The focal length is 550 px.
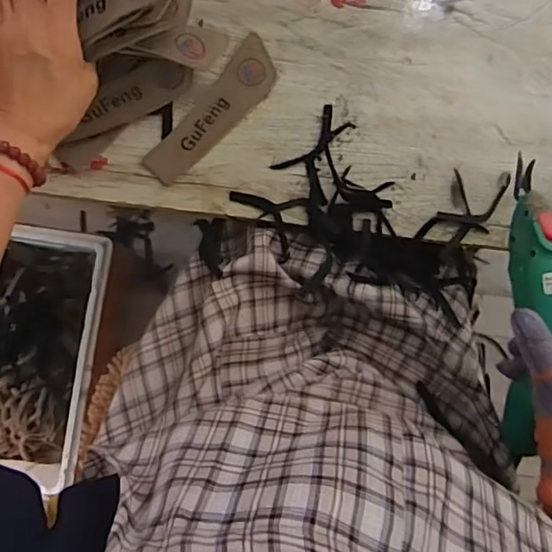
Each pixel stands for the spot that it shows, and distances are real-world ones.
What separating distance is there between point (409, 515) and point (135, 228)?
827mm

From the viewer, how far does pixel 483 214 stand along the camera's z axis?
50.3 centimetres

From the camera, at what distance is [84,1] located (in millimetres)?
392

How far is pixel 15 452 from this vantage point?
0.92 m

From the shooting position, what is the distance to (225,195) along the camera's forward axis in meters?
0.49

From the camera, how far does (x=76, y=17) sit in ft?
1.27

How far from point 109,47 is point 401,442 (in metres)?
0.35

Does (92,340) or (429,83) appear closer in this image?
(429,83)

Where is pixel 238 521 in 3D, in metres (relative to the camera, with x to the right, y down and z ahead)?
(-0.018, 0.116, 0.261)

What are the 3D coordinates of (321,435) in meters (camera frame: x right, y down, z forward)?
(0.028, 0.097, 0.336)

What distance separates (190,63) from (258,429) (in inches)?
11.62

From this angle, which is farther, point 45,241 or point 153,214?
point 153,214

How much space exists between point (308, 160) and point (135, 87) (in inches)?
6.46

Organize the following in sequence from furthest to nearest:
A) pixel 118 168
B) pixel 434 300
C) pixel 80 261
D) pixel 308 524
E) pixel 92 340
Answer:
1. pixel 80 261
2. pixel 92 340
3. pixel 434 300
4. pixel 118 168
5. pixel 308 524

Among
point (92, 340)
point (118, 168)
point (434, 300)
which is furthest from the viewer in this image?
point (92, 340)

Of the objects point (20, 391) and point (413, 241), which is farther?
point (20, 391)

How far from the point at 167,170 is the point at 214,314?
136mm

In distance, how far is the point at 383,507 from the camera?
285 mm

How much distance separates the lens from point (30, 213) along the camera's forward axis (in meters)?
0.99

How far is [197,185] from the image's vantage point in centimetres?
49.5

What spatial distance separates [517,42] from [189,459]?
472mm

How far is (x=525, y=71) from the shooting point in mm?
515

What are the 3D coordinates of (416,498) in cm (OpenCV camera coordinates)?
(7.7, 12.1, 30.4)
